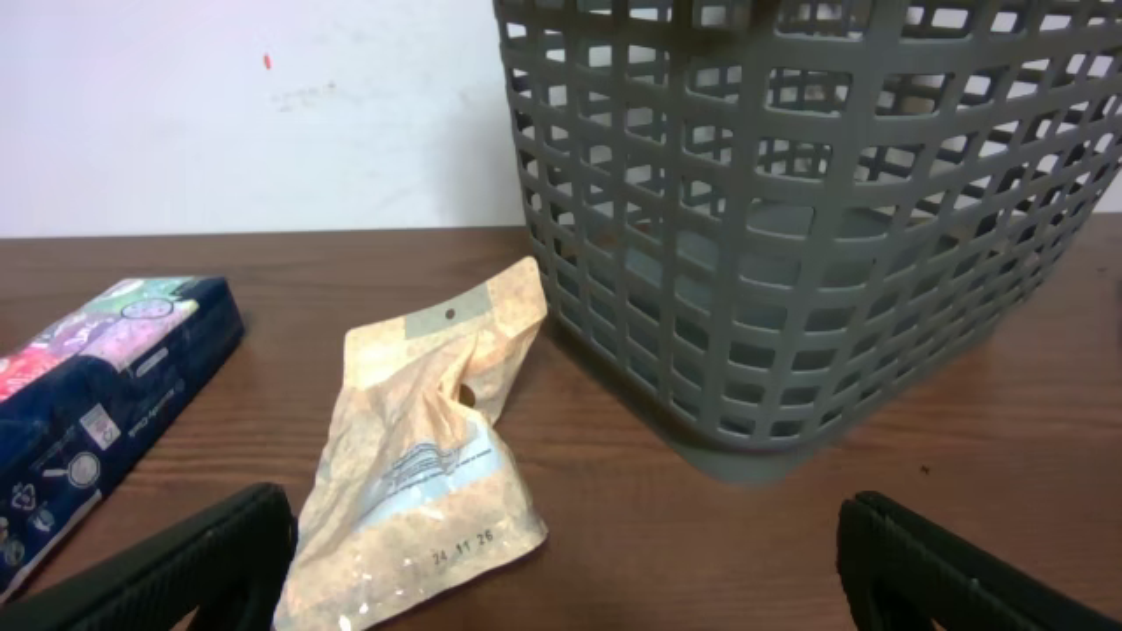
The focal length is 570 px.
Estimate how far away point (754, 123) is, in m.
0.184
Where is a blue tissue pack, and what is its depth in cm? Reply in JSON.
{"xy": [107, 375], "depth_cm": 30.7}
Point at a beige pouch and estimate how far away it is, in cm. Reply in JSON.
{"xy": [418, 517], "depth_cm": 24.3}
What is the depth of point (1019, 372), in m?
0.406
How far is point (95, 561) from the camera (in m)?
0.270
